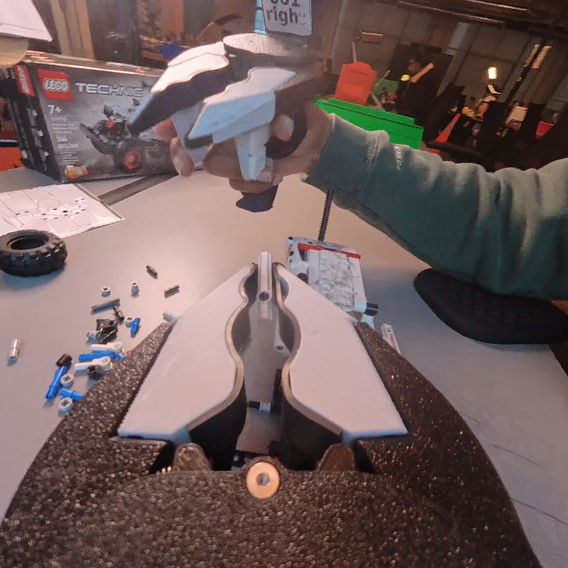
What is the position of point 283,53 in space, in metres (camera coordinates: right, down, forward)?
(-0.001, -0.160, 0.211)

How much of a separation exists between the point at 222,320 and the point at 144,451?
0.150ft

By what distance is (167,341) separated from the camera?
86mm

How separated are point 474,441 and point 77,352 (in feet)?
0.816

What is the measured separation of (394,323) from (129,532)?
12.39 inches

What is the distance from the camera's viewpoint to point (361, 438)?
2.46 inches

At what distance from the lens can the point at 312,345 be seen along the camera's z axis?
8.7cm

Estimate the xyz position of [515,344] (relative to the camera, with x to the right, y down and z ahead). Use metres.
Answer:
(0.260, 0.070, 0.334)

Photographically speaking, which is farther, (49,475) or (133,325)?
(133,325)

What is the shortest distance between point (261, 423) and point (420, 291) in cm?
27.2

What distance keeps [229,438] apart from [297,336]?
37 mm

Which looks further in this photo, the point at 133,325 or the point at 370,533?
the point at 133,325

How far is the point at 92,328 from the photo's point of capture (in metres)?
0.230

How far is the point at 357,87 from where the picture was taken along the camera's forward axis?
2797 millimetres

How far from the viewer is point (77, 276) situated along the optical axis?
10.74 inches

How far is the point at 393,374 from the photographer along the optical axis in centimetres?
7.9

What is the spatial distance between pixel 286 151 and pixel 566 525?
328 mm

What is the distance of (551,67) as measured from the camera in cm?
499.6

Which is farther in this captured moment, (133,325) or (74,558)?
(133,325)

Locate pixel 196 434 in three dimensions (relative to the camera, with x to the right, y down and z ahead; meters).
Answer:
(-0.020, 0.034, 0.062)

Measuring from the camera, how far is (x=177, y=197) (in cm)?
45.8
